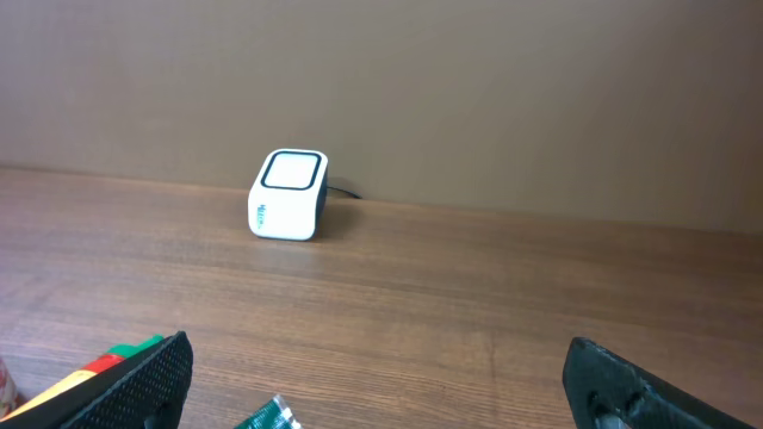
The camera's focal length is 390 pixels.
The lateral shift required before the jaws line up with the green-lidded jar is 78 millimeters to the left.
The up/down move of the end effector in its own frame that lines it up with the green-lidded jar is 176 millimeters down.
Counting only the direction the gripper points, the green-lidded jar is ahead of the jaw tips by 122 millimeters.
